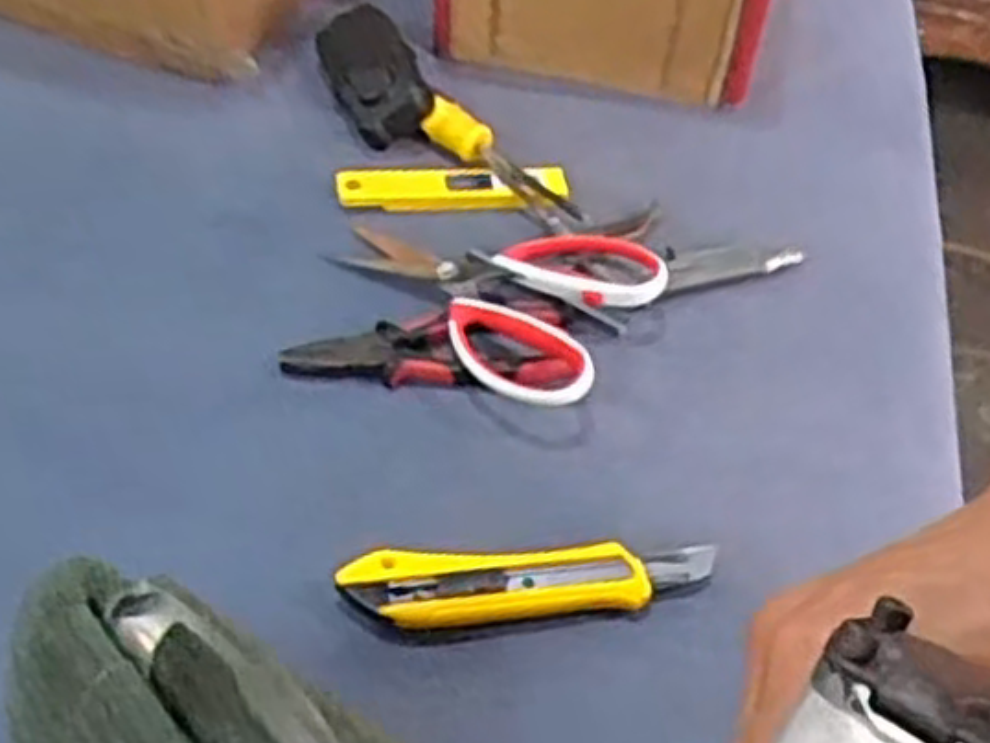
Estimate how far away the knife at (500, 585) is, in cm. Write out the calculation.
Edge pixels: (334, 589), (711, 578)
Physical size across the view ≈ 17.2 cm
Size in the image = √((711 − 334)² + (589 − 578)²) = 377 px
Focal length ≈ 1310 px
Distance from the camera = focal length × physical size ÷ size in the image = 1310 × 17.2 ÷ 377 = 59.8 cm
